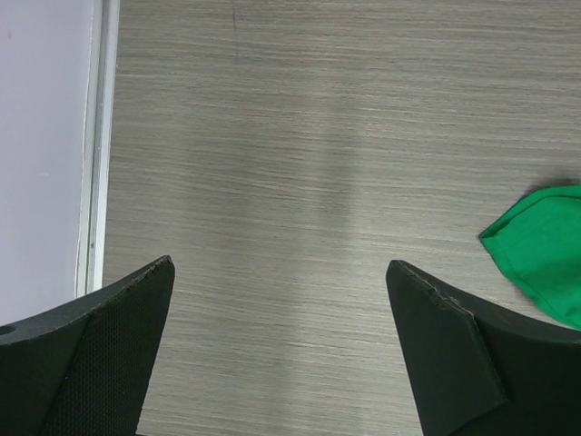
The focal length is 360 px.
Please give distance of the point at (258, 342) from the point at (352, 291). (in cm) Just the number.
10.5
How distant is the point at (345, 387) from the point at (339, 68) (cm)? Just the number.
30.0
More than 84 cm between the camera and the point at (258, 342)? Answer yes or no.
no
